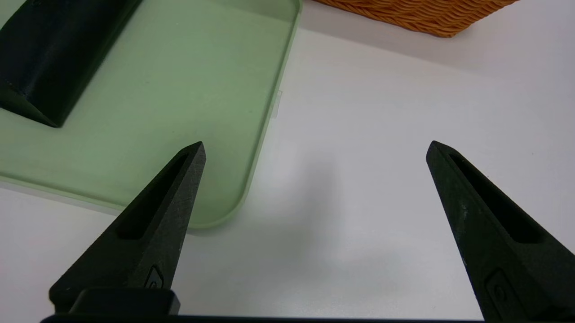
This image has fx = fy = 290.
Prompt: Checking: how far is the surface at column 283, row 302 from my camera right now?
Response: Approx. 200 mm

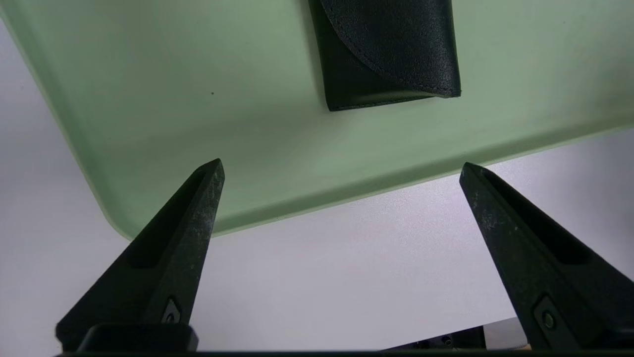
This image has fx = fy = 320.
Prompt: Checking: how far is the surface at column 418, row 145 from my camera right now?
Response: Approx. 210 mm

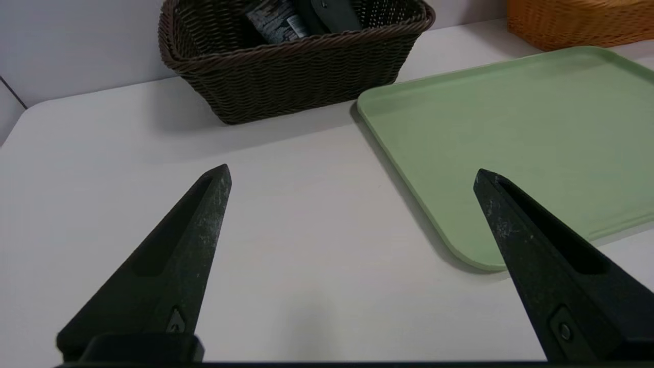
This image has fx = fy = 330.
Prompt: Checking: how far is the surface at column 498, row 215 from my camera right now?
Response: Approx. 107 mm

